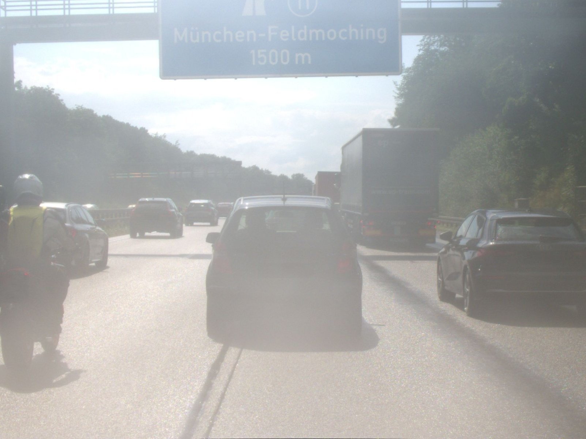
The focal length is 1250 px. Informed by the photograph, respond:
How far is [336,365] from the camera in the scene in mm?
11439

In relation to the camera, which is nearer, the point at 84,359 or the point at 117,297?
the point at 84,359

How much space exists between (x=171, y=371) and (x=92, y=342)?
2360 millimetres

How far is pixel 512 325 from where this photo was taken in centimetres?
1550

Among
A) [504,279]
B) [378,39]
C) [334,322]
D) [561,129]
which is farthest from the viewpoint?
[561,129]

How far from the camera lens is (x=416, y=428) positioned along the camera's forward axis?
8628 millimetres

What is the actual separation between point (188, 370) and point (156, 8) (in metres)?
31.1

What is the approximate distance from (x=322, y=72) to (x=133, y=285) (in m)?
20.6

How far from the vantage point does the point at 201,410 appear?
9.23 m

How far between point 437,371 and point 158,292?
9.86m

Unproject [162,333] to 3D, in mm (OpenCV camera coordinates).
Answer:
(-1444, 1248, 13838)

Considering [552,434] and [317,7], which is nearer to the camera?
[552,434]

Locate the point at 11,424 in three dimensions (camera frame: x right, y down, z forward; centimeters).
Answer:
(-187, 136, 835)

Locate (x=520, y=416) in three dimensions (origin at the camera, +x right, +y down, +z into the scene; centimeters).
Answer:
(160, 138, 883)

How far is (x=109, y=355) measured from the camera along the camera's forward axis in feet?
40.8

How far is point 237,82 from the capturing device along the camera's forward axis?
4188 cm

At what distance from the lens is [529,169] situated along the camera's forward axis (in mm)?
70525

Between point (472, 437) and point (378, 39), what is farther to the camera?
point (378, 39)

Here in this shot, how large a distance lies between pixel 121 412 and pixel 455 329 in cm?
672

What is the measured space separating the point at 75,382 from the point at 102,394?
0.77m

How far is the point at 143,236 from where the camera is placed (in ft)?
166

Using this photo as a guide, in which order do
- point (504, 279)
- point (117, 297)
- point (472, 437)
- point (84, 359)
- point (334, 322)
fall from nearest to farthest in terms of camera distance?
point (472, 437) → point (84, 359) → point (334, 322) → point (504, 279) → point (117, 297)

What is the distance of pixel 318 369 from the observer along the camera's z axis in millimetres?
11268
